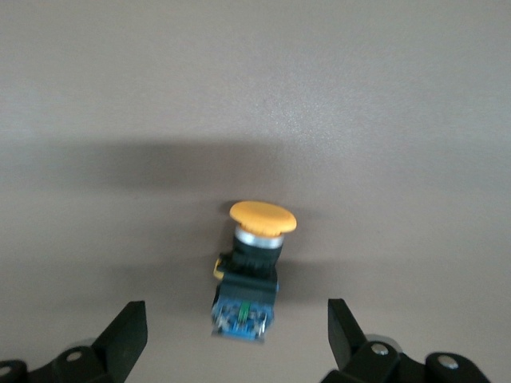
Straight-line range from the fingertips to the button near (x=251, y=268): 2.3 centimeters.
